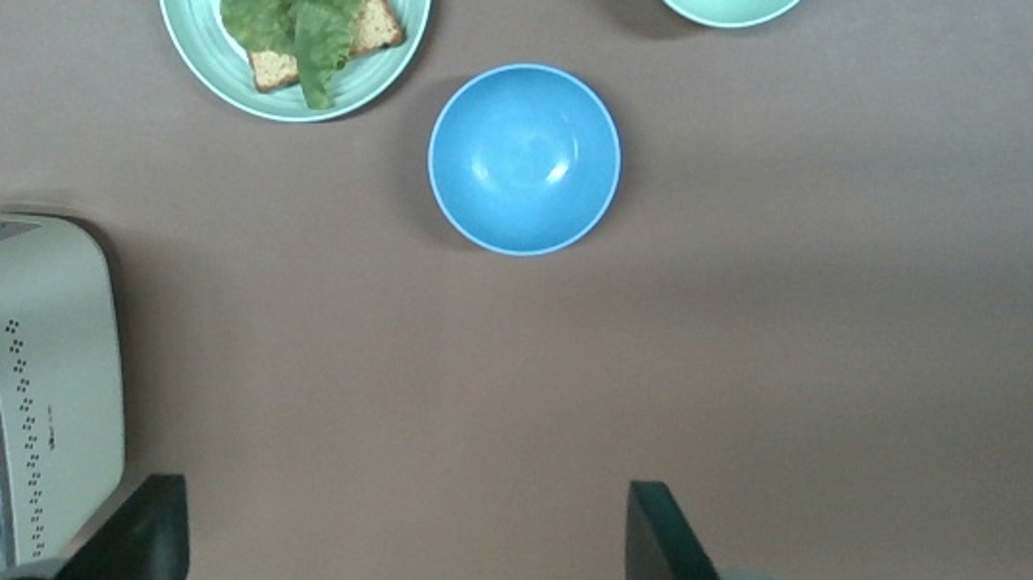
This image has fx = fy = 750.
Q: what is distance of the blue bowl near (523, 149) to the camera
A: 22.3 in
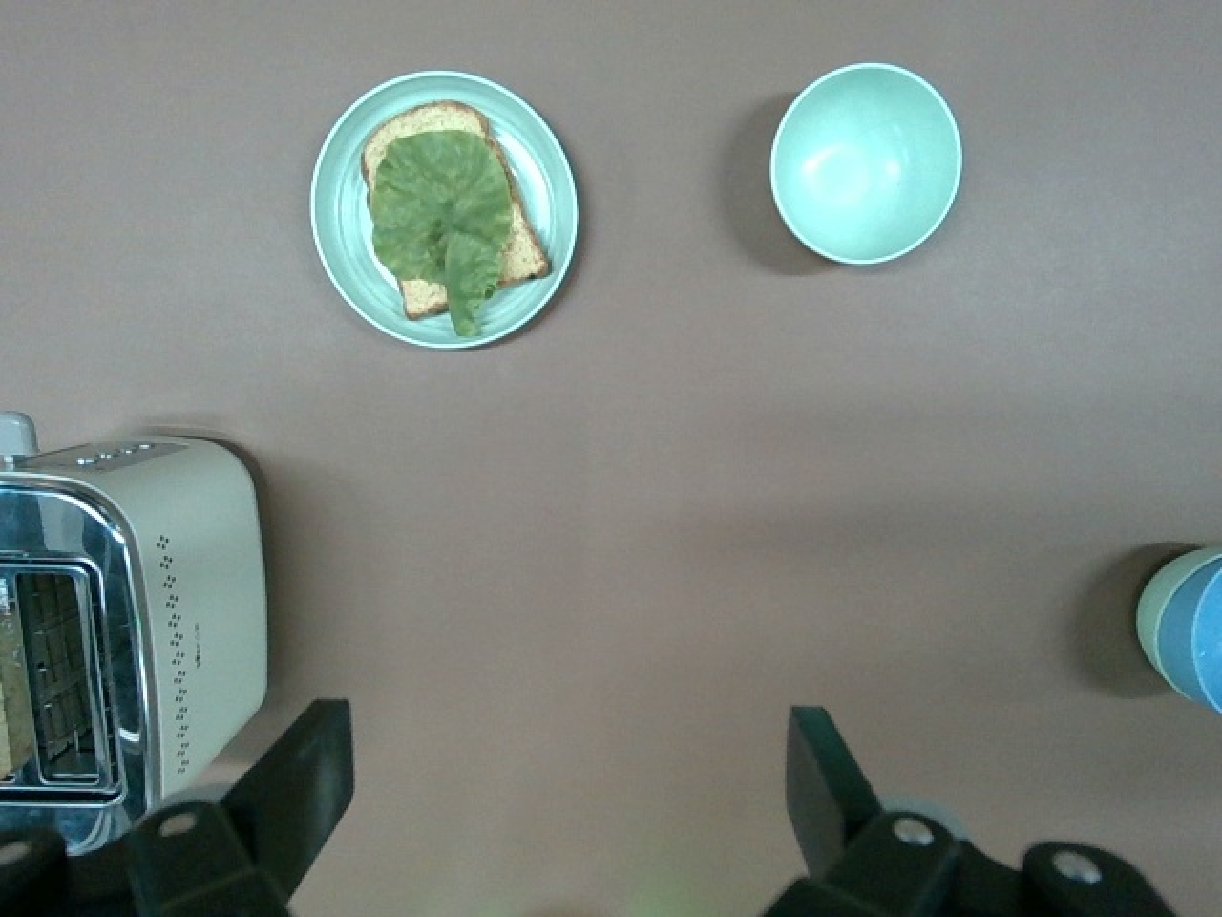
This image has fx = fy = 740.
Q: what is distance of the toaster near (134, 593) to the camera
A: 17.5 in
